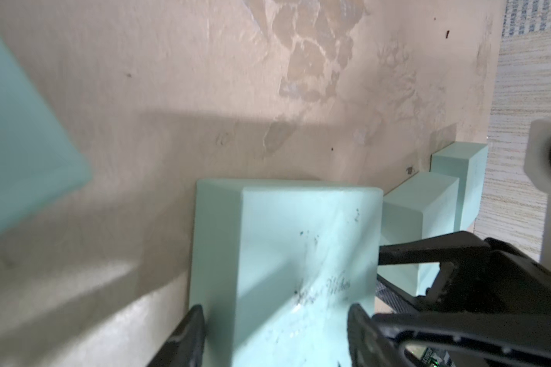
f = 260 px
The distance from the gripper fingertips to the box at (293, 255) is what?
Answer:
2.0 cm.
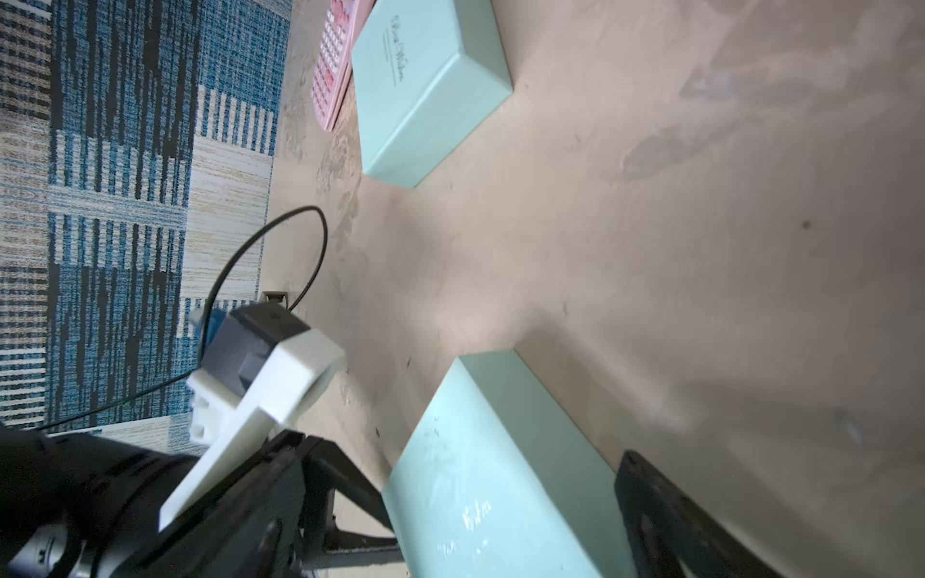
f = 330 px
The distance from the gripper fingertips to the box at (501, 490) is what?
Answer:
2.6 cm.
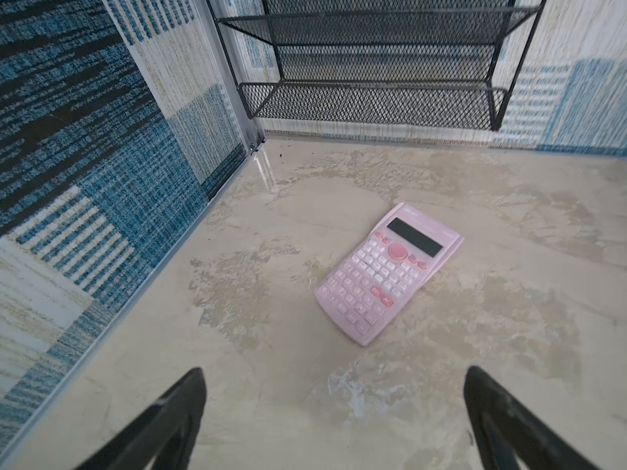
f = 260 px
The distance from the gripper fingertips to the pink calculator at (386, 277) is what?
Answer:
17.2 cm.
